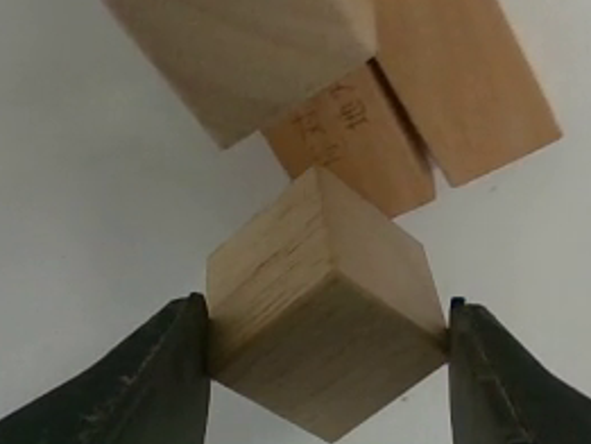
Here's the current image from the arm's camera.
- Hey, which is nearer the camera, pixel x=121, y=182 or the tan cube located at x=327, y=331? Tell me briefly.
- The nearer one is the tan cube located at x=327, y=331.
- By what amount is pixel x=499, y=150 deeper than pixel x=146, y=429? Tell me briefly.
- Approximately 2.6 inches.
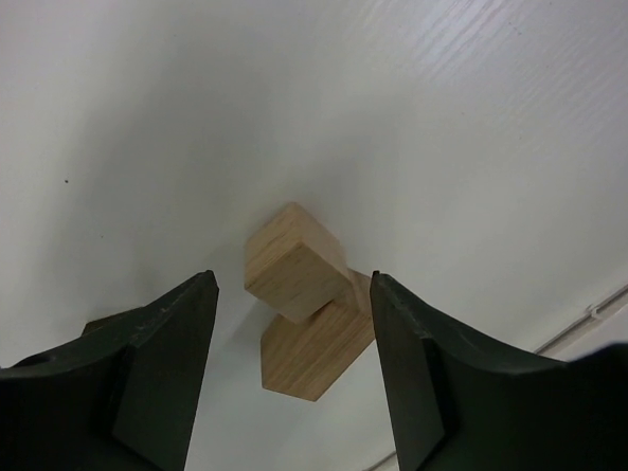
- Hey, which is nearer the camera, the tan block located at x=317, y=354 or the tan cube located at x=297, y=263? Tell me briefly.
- The nearer one is the tan cube.
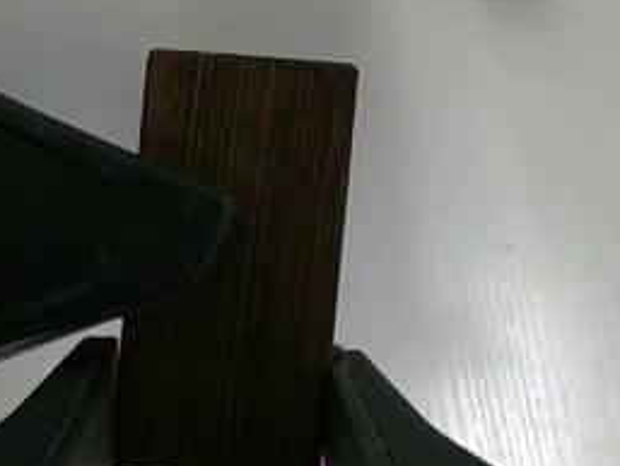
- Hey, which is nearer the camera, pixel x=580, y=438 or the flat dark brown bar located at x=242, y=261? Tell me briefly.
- The nearer one is the flat dark brown bar located at x=242, y=261.
